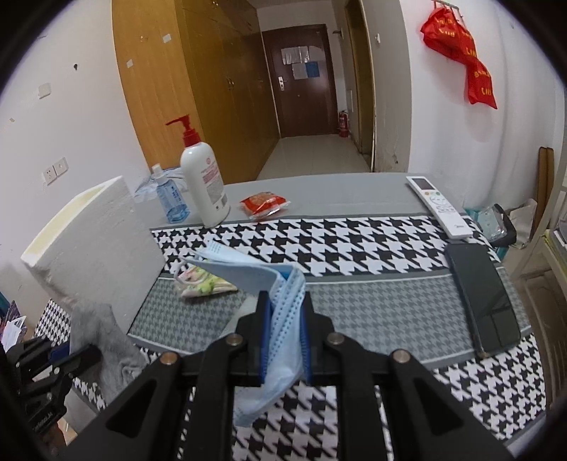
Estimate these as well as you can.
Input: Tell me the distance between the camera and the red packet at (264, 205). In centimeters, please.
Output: 34.6 cm.
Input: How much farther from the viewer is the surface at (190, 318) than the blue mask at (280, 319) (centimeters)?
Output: 13.0 cm.
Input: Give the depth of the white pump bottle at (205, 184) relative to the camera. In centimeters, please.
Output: 32.1 cm.
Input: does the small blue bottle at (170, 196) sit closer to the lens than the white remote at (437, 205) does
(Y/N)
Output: N.
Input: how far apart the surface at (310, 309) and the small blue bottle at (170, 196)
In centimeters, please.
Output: 38.2 cm.
